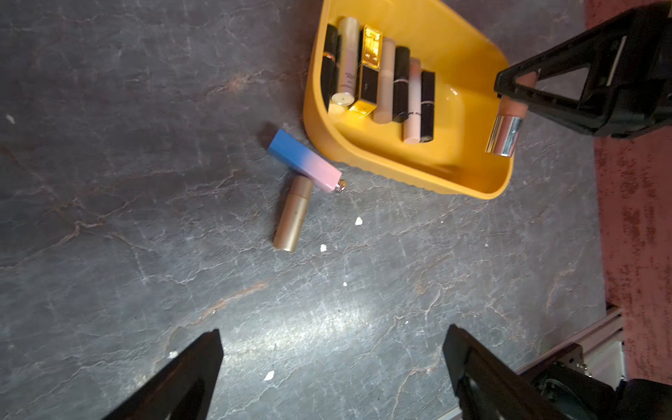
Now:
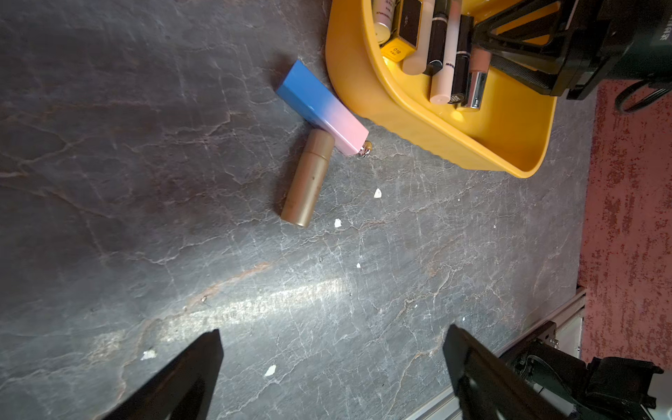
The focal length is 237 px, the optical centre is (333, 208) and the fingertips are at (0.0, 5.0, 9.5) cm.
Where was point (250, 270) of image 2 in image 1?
[250, 288]
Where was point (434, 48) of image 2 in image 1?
[399, 102]
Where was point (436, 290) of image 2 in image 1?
[427, 307]
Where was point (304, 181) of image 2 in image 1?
[289, 216]
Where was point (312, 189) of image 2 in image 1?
[296, 221]
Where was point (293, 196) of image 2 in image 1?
[281, 228]
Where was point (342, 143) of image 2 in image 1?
[319, 183]
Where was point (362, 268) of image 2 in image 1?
[349, 286]
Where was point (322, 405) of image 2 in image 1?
[318, 413]
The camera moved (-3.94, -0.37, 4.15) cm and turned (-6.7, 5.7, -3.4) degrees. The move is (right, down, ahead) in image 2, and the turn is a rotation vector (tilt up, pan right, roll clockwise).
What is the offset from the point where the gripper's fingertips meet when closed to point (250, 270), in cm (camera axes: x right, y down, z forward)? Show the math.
Match in image 1: (250, 288)
Lens distortion: small
Corrected for the turn = (250, 288) rotated by (6.7, -5.7, 3.4) degrees = (222, 255)
Disparity in x = 222 - 250 = -28 px
Pixels from centre = 222 - 333 = -111 px
Depth = (focal length × move right - pixels from centre × move ahead) / disparity = (237 × (-3.94) - (-111) × 4.15) / (-28) = (-933.78 - (-460.65)) / (-28) = -473.13 / (-28) = 16.9 cm
Right of the camera ≈ -5.9 cm
Down from the camera ≈ 4.1 cm
Offset = (right, down, depth) - fingertips = (-5.9, 4.1, 16.9) - (0.0, 5.0, 9.5) = (-5.9, -0.9, 7.4) cm
Would closing now pinch that exact spot? no
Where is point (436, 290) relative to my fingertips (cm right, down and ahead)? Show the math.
Match in image 1: (427, 307)
Lens distortion: small
Corrected for the turn = (427, 307) rotated by (6.7, -5.7, 3.4) degrees = (393, 278)
Disparity in x = 393 - 436 = -43 px
Pixels from centre = 393 - 333 = 60 px
Depth = (focal length × move right - pixels from centre × move ahead) / disparity = (237 × (-3.94) - 60 × 4.15) / (-43) = (-933.78 - 249) / (-43) = -1182.78 / (-43) = 27.5 cm
Right of the camera ≈ 12.0 cm
Down from the camera ≈ 8.9 cm
Offset = (right, down, depth) - fingertips = (12.0, 8.9, 27.5) - (0.0, 5.0, 9.5) = (12.0, 3.9, 18.0) cm
Would closing now pinch that exact spot? no
